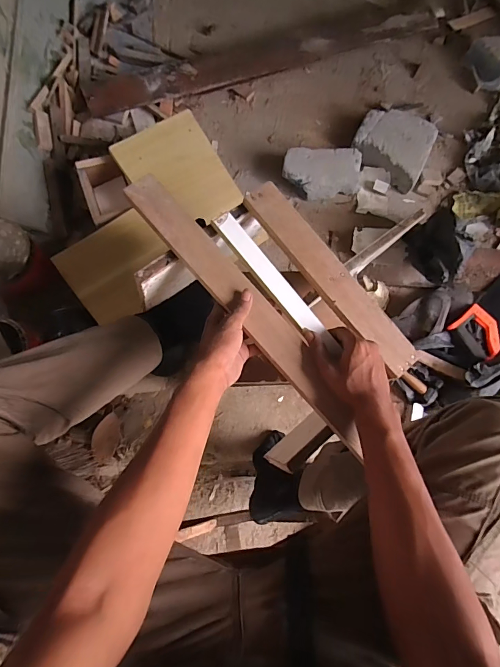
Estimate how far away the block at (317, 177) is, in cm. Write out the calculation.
Edges: (282, 173), (360, 173)
True size ≈ 21.3 cm
Apparent size = 360 − 282 = 78 px
Focal length ≈ 380 px
Depth = focal length × true size ÷ apparent size = 380 × 21.3 ÷ 78 = 103.8 cm
